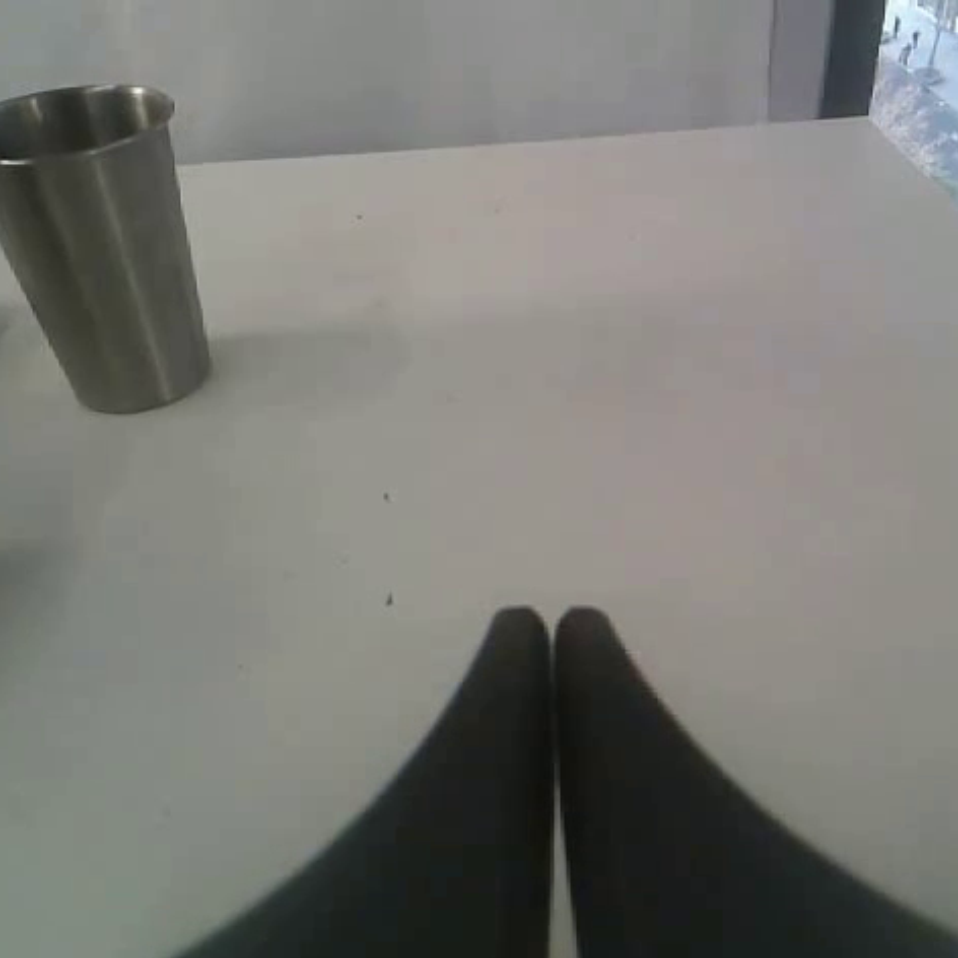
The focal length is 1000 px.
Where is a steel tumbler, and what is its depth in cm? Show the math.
Location: (88, 244)
Opposite edges: (52, 89), (98, 411)
Span in the image = sqrt((98 - 52)**2 + (411 - 89)**2) = 325 px
True span ~ 13.4 cm
Depth = focal length * true span / span in the image = 1000 * 13.4 / 325 = 41.2 cm
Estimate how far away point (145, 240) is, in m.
0.396
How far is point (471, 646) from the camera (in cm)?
32.0
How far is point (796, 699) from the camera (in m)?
0.297
